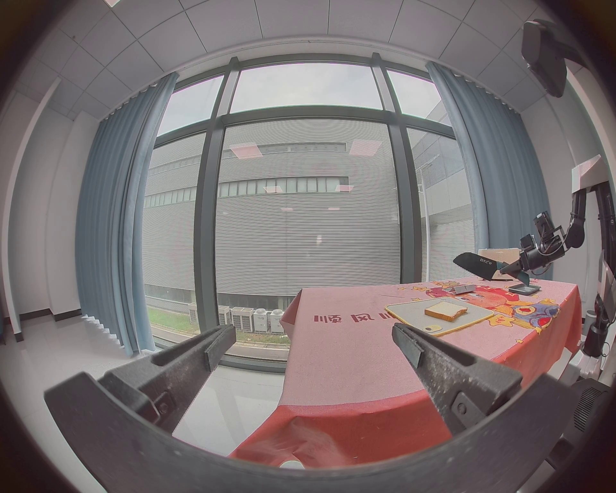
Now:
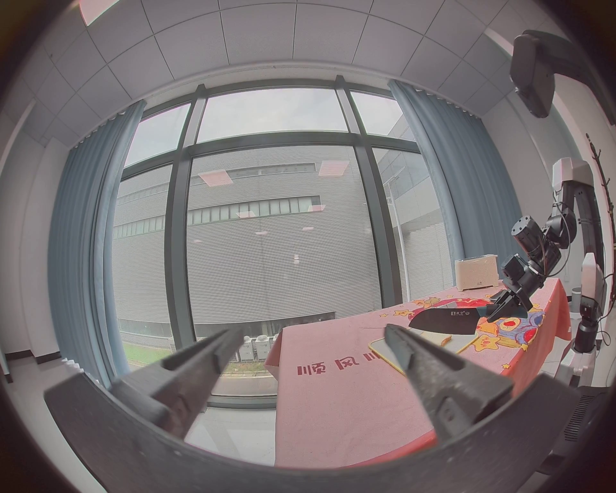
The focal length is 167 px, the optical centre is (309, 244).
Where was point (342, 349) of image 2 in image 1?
[359, 308]
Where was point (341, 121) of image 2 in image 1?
[376, 98]
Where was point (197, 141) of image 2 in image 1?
[230, 111]
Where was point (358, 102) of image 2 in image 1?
[395, 81]
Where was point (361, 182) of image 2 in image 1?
[392, 160]
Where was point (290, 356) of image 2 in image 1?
[307, 308]
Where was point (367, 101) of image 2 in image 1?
[404, 81]
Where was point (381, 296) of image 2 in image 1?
[400, 277]
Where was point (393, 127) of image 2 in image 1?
[431, 111]
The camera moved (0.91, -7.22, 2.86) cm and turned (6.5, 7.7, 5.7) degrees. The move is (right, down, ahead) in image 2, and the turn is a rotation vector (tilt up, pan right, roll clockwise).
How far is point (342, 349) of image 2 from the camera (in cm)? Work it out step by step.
Same point in image 1: (359, 308)
Lens distortion: too large to triangulate
Estimated depth: about 41.5 cm
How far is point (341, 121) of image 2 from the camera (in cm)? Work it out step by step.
Same point in image 1: (376, 98)
Lens distortion: too large to triangulate
Estimated depth: about 136.3 cm
